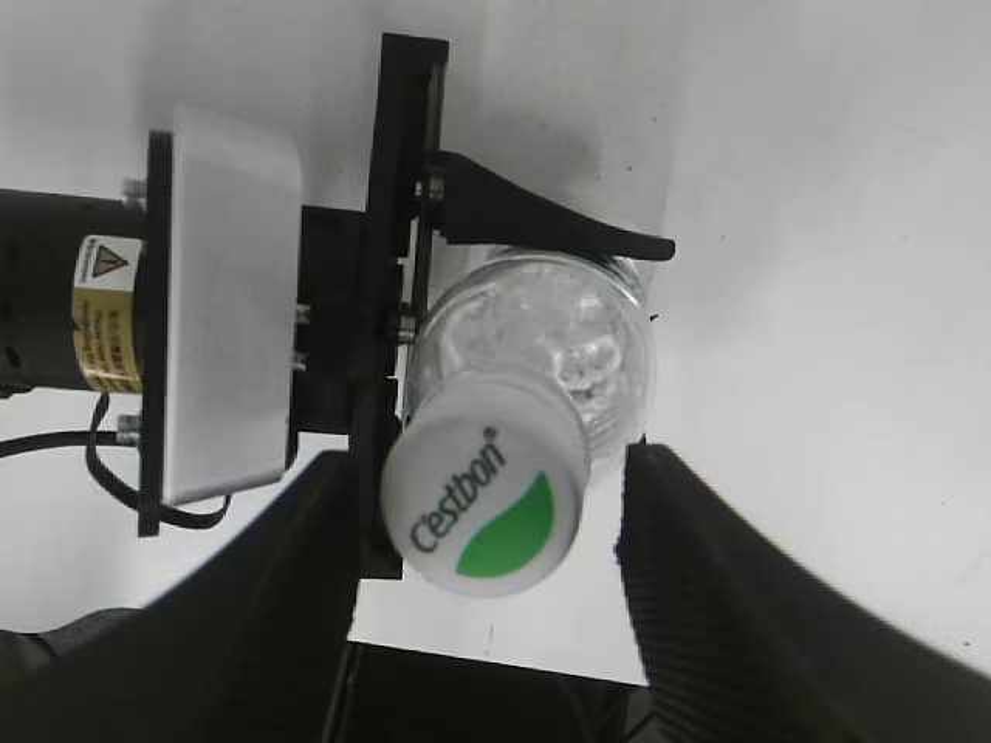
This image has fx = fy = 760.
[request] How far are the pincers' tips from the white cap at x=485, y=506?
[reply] About 0.005 meters
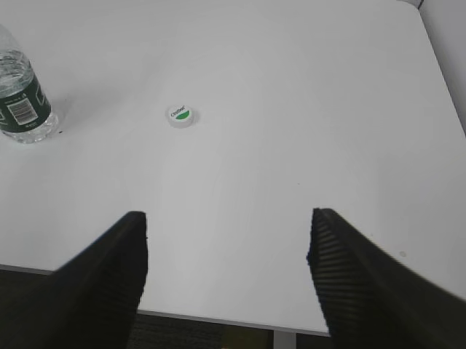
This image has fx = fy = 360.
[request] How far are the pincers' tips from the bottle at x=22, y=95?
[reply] About 0.334 meters
